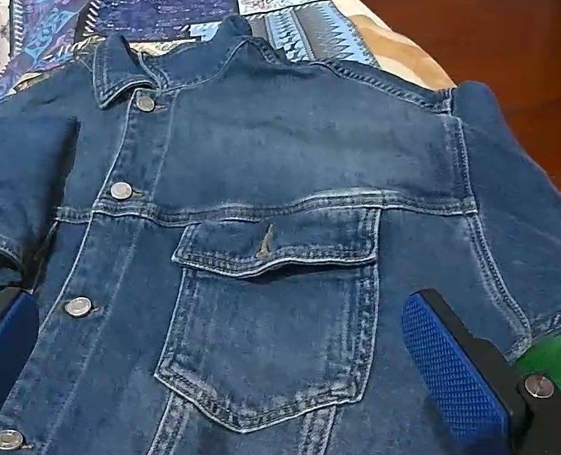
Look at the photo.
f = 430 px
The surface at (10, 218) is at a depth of 0.284 meters.
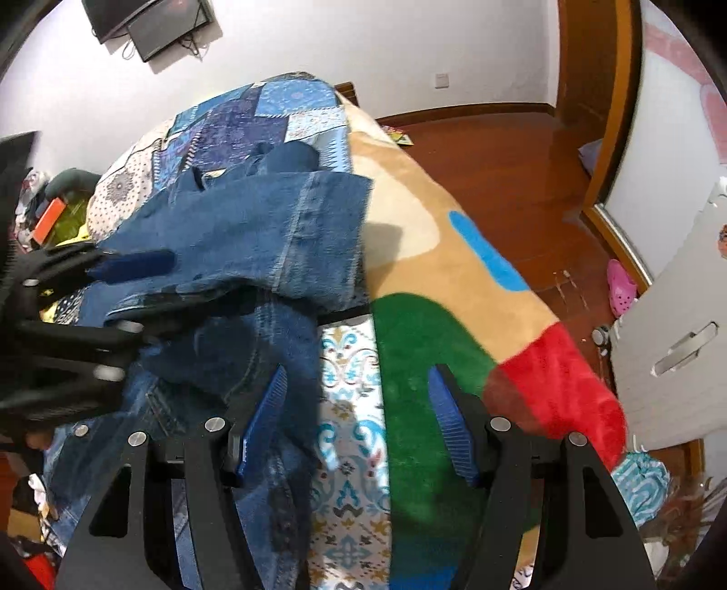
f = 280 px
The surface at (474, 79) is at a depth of 1.149 meters.
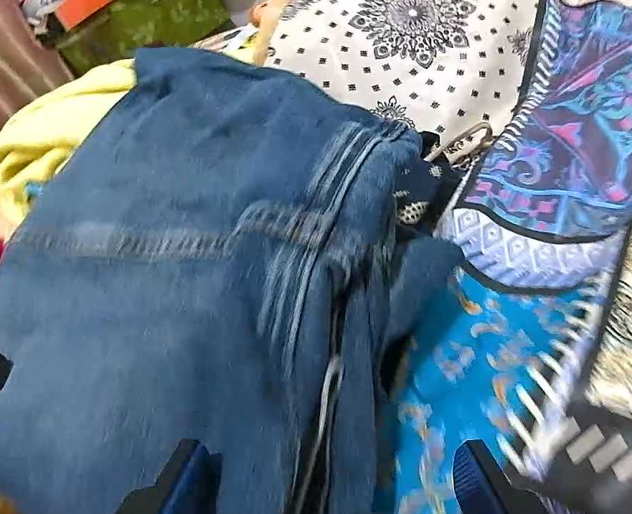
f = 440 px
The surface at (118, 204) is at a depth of 0.183 meters.
